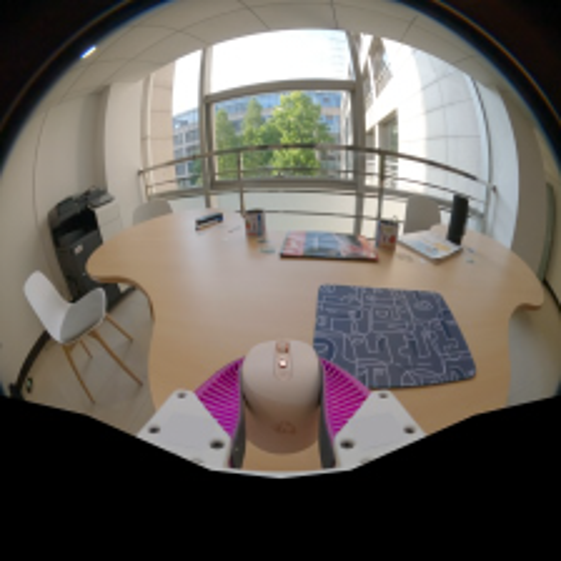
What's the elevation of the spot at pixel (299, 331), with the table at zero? 0.0cm
